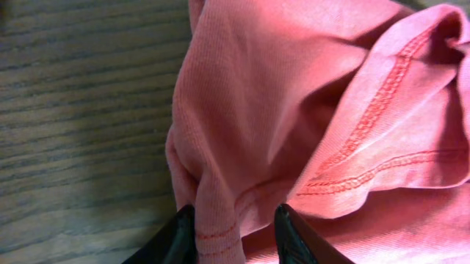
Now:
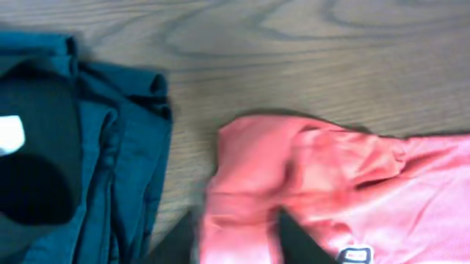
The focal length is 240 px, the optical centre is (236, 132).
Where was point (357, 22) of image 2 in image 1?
out of view
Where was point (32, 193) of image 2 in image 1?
out of view
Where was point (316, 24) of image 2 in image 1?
out of view
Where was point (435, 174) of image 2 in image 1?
out of view
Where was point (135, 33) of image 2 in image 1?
out of view
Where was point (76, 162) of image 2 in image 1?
out of view
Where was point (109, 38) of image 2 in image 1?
out of view
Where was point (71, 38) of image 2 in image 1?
out of view
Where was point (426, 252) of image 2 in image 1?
out of view
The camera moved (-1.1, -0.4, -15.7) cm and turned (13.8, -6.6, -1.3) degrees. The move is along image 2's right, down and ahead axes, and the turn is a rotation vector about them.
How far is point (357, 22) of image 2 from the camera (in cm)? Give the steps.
Match in image 1: out of view, so can't triangulate
Depth by eye ≈ 28.8 cm
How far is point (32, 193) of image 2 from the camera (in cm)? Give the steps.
Match in image 1: out of view, so can't triangulate
Depth by eye ≈ 16.3 cm
